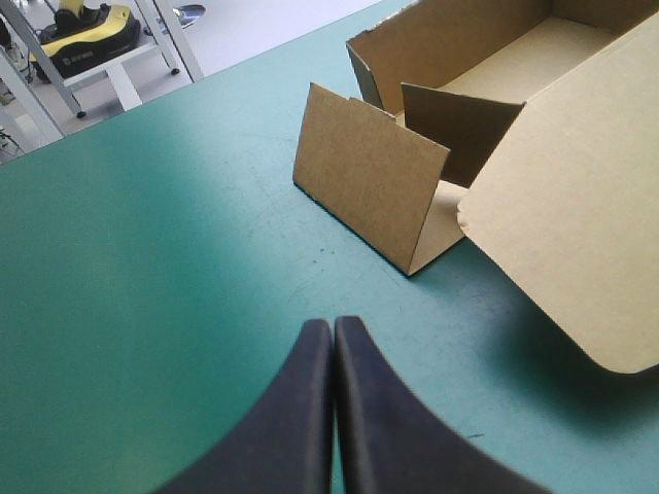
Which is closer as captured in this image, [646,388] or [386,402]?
[386,402]

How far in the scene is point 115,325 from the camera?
41.5 cm

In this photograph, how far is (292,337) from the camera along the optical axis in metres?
0.365

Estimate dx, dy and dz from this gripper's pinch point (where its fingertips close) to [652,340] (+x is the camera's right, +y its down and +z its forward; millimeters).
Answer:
(144, 21, 109)

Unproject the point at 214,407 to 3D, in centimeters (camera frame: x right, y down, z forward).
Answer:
(-7.3, 12.3, 33.9)

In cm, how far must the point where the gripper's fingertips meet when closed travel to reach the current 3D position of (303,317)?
25.9

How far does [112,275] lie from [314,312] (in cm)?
20.4

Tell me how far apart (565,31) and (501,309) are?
38.2cm

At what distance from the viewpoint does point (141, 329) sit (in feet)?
1.331

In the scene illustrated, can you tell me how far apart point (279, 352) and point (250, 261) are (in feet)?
0.324

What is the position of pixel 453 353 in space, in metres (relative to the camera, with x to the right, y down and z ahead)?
(0.082, 0.085, 0.327)

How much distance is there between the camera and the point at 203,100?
67.8 cm

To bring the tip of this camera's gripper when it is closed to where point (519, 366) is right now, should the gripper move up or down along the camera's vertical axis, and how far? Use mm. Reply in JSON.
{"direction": "down", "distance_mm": 57}

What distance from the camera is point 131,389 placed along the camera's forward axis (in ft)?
1.203

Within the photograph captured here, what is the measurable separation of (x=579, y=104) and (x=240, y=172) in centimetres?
34.7

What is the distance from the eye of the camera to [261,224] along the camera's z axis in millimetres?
465

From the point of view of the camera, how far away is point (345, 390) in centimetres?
8.9

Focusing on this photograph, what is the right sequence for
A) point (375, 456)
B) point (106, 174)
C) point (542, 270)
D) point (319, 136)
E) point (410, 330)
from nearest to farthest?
point (375, 456) < point (542, 270) < point (410, 330) < point (319, 136) < point (106, 174)

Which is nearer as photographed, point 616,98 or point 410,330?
point 616,98

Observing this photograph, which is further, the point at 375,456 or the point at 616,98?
the point at 616,98

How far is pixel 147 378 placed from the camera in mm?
370

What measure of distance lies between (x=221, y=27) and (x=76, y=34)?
0.844m

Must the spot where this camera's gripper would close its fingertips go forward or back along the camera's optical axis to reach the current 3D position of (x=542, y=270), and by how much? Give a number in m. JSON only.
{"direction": "forward", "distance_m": 0.139}

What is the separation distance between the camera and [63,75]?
283.2cm

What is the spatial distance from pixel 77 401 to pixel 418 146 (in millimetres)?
305

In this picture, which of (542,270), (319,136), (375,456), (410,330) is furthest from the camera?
(319,136)

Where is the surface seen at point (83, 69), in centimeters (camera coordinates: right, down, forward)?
(-133.9, -84.6, 285.1)
